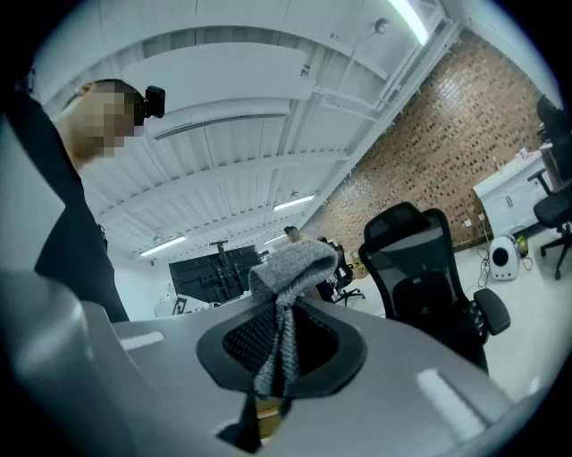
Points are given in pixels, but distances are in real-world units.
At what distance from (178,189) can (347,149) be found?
356.0cm

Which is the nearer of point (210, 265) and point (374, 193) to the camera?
point (210, 265)

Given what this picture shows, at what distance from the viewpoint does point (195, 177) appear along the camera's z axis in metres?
1.794

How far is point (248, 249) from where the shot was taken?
1.994m

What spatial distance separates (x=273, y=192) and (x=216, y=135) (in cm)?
197.7

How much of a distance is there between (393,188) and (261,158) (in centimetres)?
257.4

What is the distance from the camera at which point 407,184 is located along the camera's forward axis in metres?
1.915

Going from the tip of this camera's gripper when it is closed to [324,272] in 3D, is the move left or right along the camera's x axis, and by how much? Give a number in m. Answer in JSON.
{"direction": "right", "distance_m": 0.039}

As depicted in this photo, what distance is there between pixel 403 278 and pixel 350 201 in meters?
3.079

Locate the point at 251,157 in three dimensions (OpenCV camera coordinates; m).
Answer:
(-0.572, -1.191, 2.064)

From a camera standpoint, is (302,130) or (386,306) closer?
(386,306)

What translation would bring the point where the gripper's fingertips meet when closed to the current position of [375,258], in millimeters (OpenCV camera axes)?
(533, 120, 594)

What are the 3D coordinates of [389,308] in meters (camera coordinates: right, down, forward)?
(0.594, 0.459, 0.601)

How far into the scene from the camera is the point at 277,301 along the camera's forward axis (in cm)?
9.1

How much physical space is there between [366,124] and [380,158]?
0.776 metres

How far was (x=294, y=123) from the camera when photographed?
5.794ft

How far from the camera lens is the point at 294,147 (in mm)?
2254

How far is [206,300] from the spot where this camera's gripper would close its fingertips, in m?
1.682

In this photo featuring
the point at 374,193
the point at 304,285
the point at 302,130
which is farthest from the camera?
the point at 374,193

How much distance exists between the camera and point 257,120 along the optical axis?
1.492 meters

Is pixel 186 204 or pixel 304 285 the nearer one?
pixel 304 285

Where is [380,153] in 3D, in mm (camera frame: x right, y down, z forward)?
(1875, -1514, 2166)

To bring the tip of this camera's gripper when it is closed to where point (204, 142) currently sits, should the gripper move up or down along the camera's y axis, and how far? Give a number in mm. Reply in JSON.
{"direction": "up", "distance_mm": 1186}

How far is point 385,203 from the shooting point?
2.447m

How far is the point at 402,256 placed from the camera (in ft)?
1.911

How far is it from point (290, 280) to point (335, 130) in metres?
2.997

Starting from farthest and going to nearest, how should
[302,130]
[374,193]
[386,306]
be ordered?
1. [374,193]
2. [302,130]
3. [386,306]
